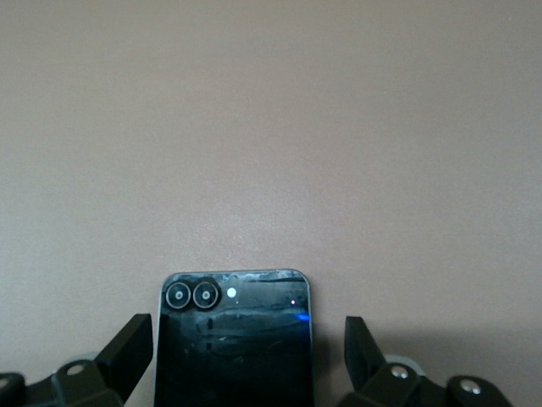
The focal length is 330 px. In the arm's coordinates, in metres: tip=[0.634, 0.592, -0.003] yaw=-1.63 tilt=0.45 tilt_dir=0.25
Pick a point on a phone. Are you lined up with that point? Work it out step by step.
Phone: at (235, 332)
Spot straight below the gripper: (251, 324)
Gap right in the image ≈ -0.004 m
Gap up in the image ≈ -0.002 m
Image right, in the arm's axes = (cos(yaw), sin(yaw)) = (cos(-1.63), sin(-1.63)) = (-0.059, -0.998)
Image up, in the arm's axes = (-sin(yaw), cos(yaw)) = (0.998, -0.059)
Move = gap right * image right + gap up * image up = -0.004 * (-0.059, -0.998) + (-0.002) * (0.998, -0.059) = (-0.002, 0.004) m
Target = tip + move = (0.634, 0.592) + (-0.002, 0.004) = (0.632, 0.596) m
Distance to move = sqrt((-0.002)^2 + 0.004^2) = 0.004 m
Lined up (within 0.02 m)? 0.004 < 0.02, so yes
